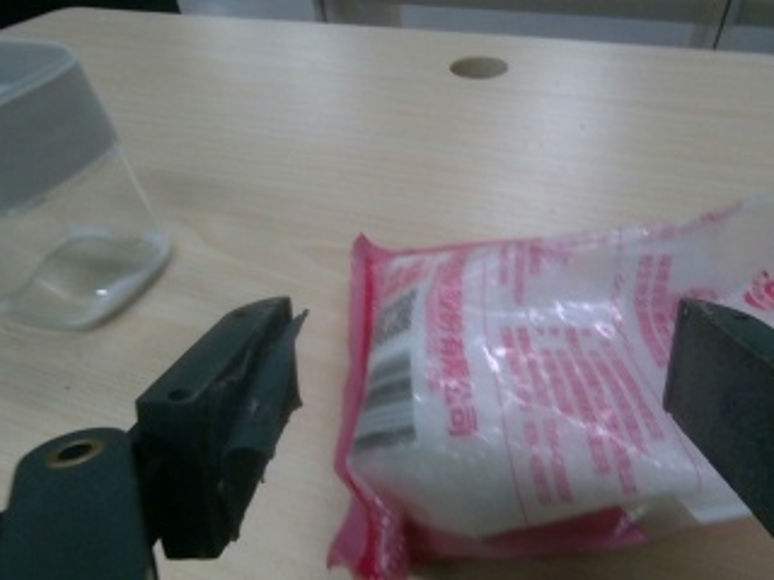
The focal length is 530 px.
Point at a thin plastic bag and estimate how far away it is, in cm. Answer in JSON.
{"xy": [516, 455], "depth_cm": 14.0}
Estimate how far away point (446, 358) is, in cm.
15.9
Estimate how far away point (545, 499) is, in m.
0.139
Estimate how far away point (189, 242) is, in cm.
29.6
